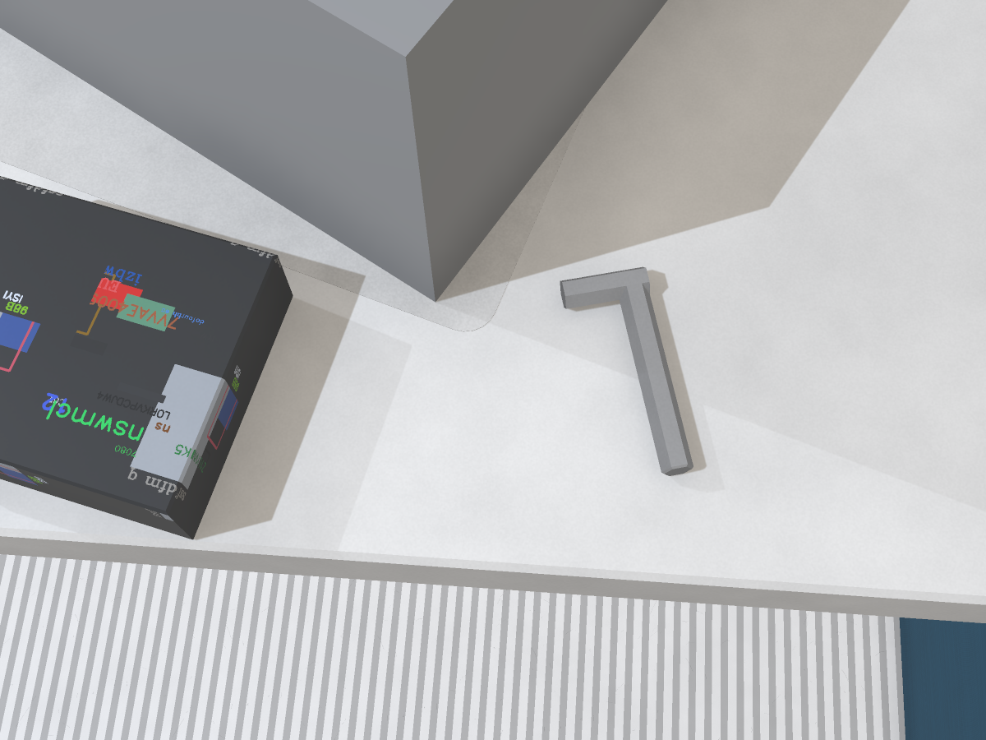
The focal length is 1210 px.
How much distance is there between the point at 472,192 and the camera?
12.99 inches

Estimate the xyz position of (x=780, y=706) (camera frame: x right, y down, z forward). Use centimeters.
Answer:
(29.3, 34.2, 122.7)

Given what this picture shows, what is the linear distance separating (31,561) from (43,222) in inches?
41.26

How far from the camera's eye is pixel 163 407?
0.315 meters

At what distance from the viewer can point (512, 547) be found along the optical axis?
0.330 meters

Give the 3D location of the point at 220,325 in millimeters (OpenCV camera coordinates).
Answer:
(-73, -12, 324)

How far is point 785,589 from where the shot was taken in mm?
327

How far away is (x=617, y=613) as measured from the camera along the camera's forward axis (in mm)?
1262

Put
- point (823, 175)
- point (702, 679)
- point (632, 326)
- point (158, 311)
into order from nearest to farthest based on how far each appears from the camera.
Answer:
point (158, 311) → point (632, 326) → point (823, 175) → point (702, 679)

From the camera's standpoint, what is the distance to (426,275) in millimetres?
343

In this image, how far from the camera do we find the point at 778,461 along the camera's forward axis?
1.110 ft

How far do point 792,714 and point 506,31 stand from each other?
1.075 meters

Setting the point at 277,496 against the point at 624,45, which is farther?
the point at 624,45

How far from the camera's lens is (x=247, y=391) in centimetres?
34.0

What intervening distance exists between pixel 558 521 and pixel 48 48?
0.717 feet

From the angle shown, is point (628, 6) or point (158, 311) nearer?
point (158, 311)
